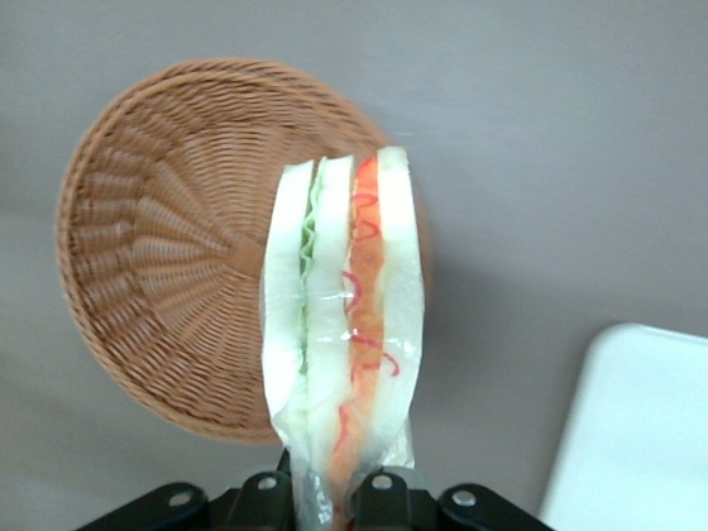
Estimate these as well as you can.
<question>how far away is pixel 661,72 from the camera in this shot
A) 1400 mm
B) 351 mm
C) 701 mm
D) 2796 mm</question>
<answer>B</answer>
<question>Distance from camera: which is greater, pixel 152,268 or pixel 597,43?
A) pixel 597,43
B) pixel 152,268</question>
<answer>B</answer>
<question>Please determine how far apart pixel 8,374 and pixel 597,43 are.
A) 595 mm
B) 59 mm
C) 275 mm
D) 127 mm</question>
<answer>A</answer>
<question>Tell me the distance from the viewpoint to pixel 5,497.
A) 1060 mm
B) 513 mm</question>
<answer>B</answer>
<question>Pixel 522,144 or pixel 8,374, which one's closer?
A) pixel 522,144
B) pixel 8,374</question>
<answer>A</answer>
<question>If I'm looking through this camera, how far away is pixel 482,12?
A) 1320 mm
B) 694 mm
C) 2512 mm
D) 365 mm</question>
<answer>D</answer>
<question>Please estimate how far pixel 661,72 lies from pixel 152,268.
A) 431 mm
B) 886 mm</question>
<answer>A</answer>
